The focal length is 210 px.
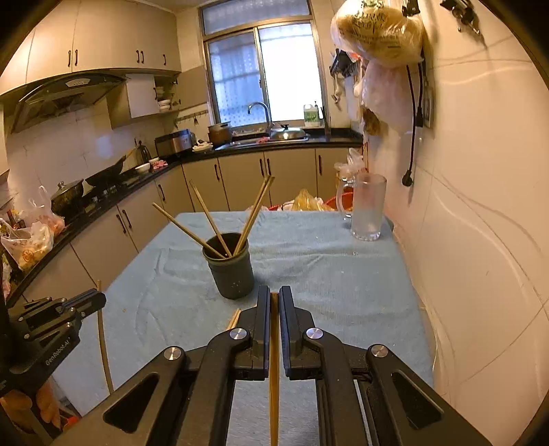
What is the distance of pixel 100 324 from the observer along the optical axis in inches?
6.42

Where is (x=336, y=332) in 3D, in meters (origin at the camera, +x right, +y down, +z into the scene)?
(0.104, 0.151, 0.295)

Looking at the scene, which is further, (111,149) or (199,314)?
(111,149)

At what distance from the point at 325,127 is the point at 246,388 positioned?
1.882 m

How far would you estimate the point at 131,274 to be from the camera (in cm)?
46.9

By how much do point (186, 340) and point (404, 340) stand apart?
1.186ft

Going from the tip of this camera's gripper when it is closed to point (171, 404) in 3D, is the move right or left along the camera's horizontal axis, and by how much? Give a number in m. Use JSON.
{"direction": "left", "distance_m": 0.032}

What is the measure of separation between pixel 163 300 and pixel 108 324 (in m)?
0.153

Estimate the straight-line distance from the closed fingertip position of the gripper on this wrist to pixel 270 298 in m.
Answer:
0.020

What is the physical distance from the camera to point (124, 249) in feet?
3.489

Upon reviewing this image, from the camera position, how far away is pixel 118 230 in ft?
3.337

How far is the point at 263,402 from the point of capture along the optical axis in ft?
0.709

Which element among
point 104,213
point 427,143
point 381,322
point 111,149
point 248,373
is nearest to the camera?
point 248,373

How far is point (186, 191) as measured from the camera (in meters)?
1.712

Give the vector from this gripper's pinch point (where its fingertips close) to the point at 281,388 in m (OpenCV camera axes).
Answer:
(0.013, 0.171, 0.103)

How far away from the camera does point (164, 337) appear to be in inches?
12.30

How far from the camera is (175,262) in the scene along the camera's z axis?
1.624 feet

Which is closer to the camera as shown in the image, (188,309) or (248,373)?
(248,373)

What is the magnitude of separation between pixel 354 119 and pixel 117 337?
173.8cm

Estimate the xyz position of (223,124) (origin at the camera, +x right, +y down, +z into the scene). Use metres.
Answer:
(-0.426, -1.023, 1.696)

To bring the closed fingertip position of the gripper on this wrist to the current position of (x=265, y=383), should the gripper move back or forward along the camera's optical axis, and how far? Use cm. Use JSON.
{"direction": "forward", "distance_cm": 11.2}

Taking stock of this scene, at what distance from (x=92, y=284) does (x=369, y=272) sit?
4.092 ft

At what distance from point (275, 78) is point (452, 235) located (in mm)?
2016

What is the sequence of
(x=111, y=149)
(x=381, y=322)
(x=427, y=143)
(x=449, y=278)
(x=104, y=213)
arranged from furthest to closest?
(x=111, y=149) → (x=104, y=213) → (x=427, y=143) → (x=449, y=278) → (x=381, y=322)

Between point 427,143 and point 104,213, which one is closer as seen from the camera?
point 427,143

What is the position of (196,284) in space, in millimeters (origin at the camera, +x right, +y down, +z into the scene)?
(-159, 103, 423)

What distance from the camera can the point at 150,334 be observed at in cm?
31.7
